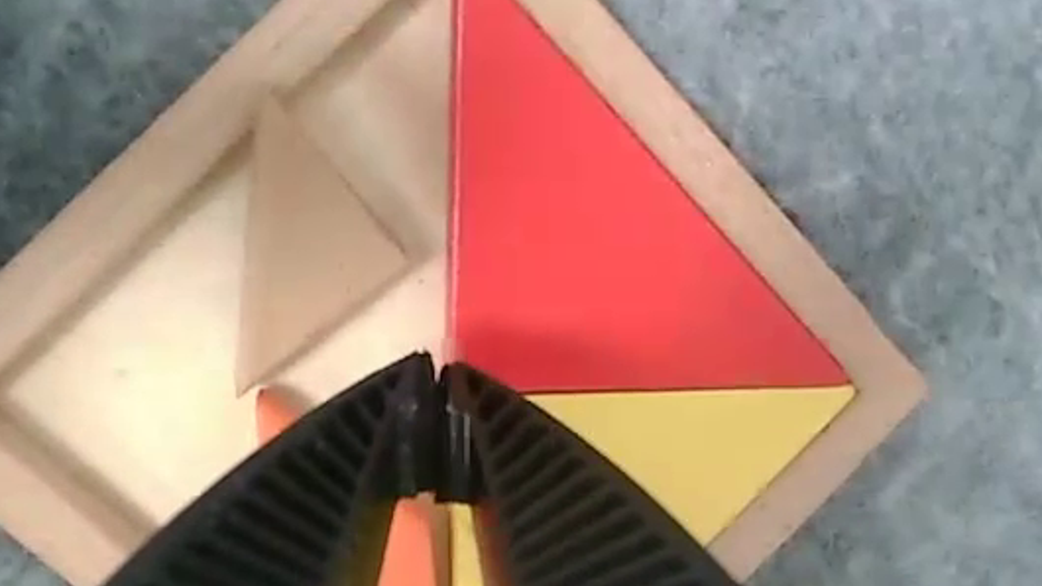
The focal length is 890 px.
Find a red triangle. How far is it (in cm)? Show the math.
Location: (594, 282)
Endpoints: (450, 343), (658, 159)
Apparent span = √((658 − 450)² + (343 − 159)²) = 278 px
Physical span ≈ 4.4 cm
Depth = focal length × physical span ÷ apparent span = 890 × 4.4 ÷ 278 = 14.1 cm
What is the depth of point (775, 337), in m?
0.147
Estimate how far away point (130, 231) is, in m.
0.134
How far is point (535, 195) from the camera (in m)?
0.141
